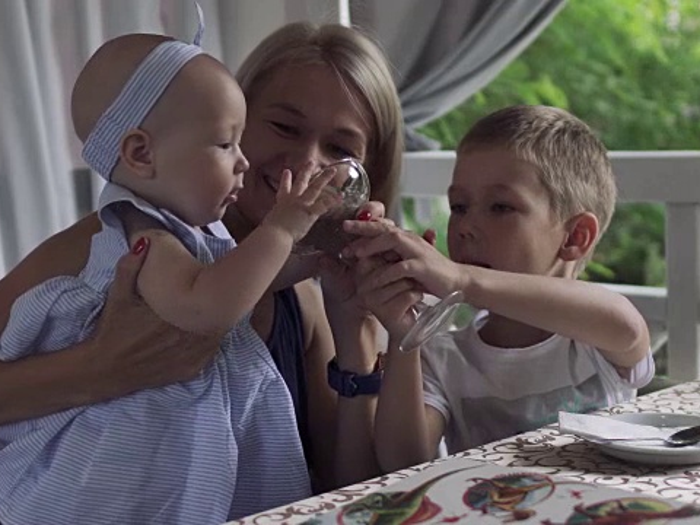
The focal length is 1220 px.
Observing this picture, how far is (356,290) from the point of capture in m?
1.47

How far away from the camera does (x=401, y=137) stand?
1.74 m

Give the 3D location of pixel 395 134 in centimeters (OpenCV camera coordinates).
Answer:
(6, -18, 171)

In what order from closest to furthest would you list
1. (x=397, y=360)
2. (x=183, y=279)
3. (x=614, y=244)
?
1. (x=183, y=279)
2. (x=397, y=360)
3. (x=614, y=244)

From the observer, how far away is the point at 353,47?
1718 millimetres

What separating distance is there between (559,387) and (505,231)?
0.70 feet

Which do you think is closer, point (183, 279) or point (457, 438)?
point (183, 279)

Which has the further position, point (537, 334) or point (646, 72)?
point (646, 72)

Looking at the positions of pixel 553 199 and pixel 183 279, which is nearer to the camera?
pixel 183 279

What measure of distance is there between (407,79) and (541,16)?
35 cm

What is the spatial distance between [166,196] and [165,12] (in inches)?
51.6

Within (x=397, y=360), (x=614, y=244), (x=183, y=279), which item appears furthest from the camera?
(x=614, y=244)

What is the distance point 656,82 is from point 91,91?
4.71m

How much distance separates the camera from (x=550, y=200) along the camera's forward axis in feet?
5.27

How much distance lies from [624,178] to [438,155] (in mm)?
504

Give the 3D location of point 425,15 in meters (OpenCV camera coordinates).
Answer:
(0.17, -0.58, 2.84)

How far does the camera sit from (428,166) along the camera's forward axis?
2.79m

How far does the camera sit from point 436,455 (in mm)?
1608

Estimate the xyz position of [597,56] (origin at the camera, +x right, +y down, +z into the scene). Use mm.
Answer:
(1150, -960, 5668)

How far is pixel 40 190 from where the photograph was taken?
89.0 inches

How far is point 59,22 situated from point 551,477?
1558 millimetres

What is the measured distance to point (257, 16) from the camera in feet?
8.76

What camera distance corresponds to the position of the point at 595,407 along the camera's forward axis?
1587 millimetres
